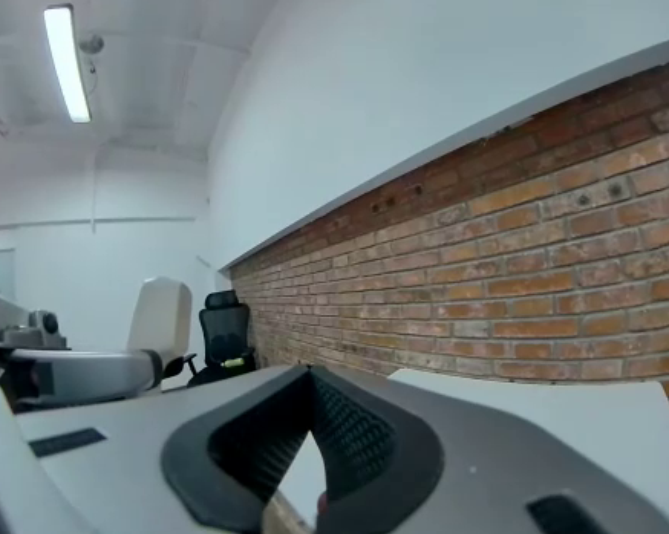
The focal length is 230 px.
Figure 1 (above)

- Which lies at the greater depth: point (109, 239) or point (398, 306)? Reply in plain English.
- Point (109, 239).
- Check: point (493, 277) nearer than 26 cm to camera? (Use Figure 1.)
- No.
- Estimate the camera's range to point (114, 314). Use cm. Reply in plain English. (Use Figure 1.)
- Estimated at 188 cm.
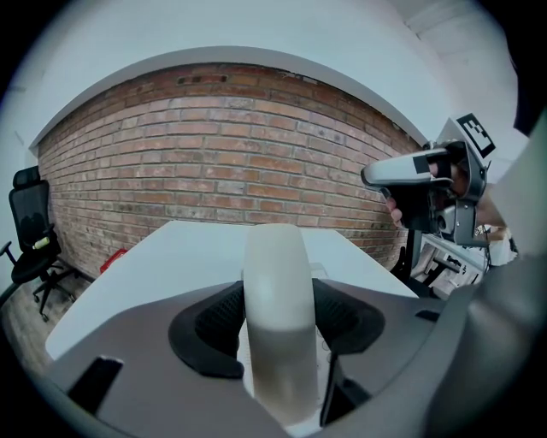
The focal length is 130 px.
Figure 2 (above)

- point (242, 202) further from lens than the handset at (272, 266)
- Yes.
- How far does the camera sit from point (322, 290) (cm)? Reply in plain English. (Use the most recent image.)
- The camera is 7 cm from point (322, 290).
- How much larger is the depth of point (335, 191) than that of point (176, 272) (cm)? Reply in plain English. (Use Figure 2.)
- Roughly 34 cm farther from the camera.
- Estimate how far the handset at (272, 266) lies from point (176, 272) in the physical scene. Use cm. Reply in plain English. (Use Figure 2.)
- Straight line: 30 cm.
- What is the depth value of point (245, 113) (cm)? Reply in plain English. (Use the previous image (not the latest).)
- That's 155 cm.
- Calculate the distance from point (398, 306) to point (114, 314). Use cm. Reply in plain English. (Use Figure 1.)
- I get 285 cm.
